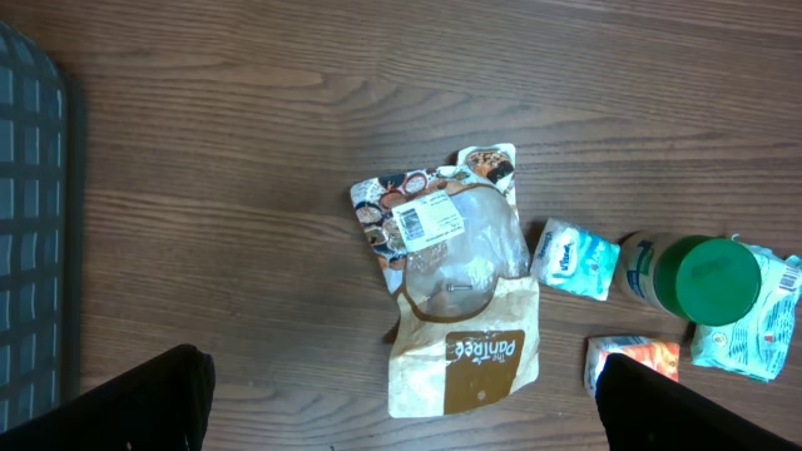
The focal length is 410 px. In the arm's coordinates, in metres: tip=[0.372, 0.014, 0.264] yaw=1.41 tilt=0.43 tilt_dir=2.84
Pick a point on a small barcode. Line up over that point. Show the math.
Small barcode: at (414, 229)
Where the gripper would land: (382, 258)
Error right in the image ~ 0.023 m
Error up in the image ~ 0.024 m
Image right, in the arm's axes = (cos(yaw), sin(yaw)) = (cos(1.41), sin(1.41)) = (0.160, 0.987)
Image up, in the arm's axes = (-sin(yaw), cos(yaw)) = (-0.987, 0.160)
Move = error right * image right + error up * image up = 0.023 * (0.160, 0.987) + 0.024 * (-0.987, 0.160) = (-0.020, 0.027) m
Goal = tip + move = (0.372, 0.014) + (-0.020, 0.027) = (0.352, 0.041) m
Distance to move = sqrt((-0.020)**2 + 0.027**2) = 0.034 m
Lined up to begin with (within 0.02 m)? 0.034 >= 0.02, so no
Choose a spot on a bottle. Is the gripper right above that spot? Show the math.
Bottle: at (692, 274)
Where the gripper would land: (382, 258)
Error right in the image ~ 0.225 m
Error up in the image ~ -0.006 m
Image right, in the arm's axes = (cos(yaw), sin(yaw)) = (cos(1.41), sin(1.41)) = (0.160, 0.987)
Image up, in the arm's axes = (-sin(yaw), cos(yaw)) = (-0.987, 0.160)
Move = error right * image right + error up * image up = 0.225 * (0.160, 0.987) + (-0.006) * (-0.987, 0.160) = (0.042, 0.221) m
Goal = tip + move = (0.372, 0.014) + (0.042, 0.221) = (0.414, 0.235) m
Distance to move = sqrt(0.042**2 + 0.221**2) = 0.225 m
Lined up (within 0.02 m)? 0.225 >= 0.02, so no
